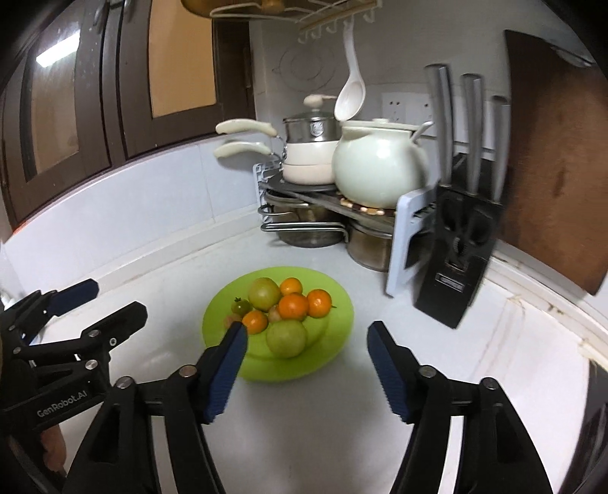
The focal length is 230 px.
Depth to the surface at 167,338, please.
30.7 cm.
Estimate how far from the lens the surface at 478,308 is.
31.2 cm.
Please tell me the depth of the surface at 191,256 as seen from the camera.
50.7 cm.
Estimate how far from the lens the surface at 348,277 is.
41.4 cm.
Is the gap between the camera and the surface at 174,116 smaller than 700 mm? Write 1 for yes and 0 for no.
1
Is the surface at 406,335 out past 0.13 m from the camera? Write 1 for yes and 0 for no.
1
